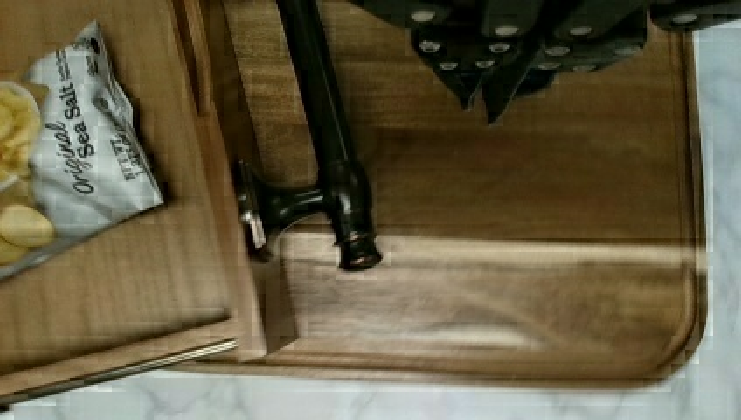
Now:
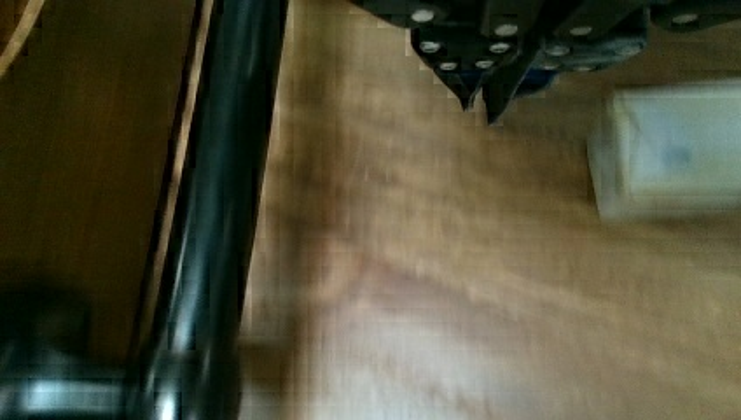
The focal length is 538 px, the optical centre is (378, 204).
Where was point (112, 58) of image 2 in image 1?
[219, 56]
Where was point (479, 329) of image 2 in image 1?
[453, 147]
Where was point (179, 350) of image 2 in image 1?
[339, 169]
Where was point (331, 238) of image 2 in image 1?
[358, 128]
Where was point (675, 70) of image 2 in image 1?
out of view
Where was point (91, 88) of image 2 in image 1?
[220, 73]
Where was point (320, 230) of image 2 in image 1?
[351, 125]
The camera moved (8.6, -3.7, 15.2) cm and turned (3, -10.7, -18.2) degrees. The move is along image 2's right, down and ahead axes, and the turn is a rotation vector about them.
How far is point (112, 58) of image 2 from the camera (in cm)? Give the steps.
Match in image 1: (219, 56)
Lens distortion: small
Without the rotation = (219, 56) rotated by (-3, 10.7, 18.2) degrees = (370, 64)
Shift in x = 370 - 112 = 258 px
Pixels from centre = 370 - 378 = -8 px
Depth = (focal length * move right - pixels from centre * move ahead) / shift = (538 * 8.6 - (-8) * 15.2) / 258 = (4626.8 - (-121.6)) / 258 = 4748.4 / 258 = 18.4 cm
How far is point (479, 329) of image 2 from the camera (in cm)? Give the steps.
Match in image 1: (453, 147)
Lens distortion: small
Without the rotation = (453, 147) rotated by (-3, 10.7, 18.2) degrees = (568, 217)
Shift in y = 217 - 329 = -112 px
Pixels from centre = 217 - 204 = 13 px
Depth = (focal length * move down - pixels from centre * move ahead) / shift = (538 * (-3.7) - 13 * 15.2) / (-112) = (-1990.6 - 197.6) / (-112) = -2188.2 / (-112) = 19.5 cm
